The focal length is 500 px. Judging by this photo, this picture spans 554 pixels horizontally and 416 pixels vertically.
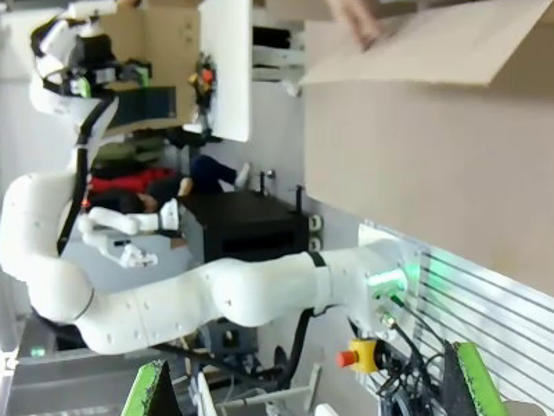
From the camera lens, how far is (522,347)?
0.698 metres

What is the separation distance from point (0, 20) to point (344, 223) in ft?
15.951

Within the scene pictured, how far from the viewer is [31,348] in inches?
189.01

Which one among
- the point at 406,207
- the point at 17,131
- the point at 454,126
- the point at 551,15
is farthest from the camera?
the point at 17,131

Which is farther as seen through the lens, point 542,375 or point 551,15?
point 542,375

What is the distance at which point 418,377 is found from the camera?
92.8 cm

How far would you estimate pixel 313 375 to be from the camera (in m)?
3.173

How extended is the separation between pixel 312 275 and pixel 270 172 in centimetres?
275.4

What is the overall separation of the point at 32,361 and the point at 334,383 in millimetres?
3365

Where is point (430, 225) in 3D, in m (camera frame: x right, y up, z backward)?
(0.220, -0.023, -0.704)

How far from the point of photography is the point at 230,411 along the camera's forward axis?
3823 mm

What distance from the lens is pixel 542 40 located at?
47.8 centimetres

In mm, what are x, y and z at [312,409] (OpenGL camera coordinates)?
(242, -1390, -3294)

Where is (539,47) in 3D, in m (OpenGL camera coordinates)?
(0.285, 0.180, -0.484)

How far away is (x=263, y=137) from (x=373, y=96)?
9.635ft

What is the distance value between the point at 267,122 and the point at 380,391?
2.798m

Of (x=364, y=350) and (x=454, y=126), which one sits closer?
(x=454, y=126)

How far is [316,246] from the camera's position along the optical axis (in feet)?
9.822

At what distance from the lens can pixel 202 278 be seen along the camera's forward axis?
0.907 m

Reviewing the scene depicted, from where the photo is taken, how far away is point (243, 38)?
166.8 cm

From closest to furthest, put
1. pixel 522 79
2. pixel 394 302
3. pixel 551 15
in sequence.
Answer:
1. pixel 551 15
2. pixel 522 79
3. pixel 394 302

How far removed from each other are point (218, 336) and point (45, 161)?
306.3cm

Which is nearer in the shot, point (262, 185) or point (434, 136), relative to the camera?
point (434, 136)
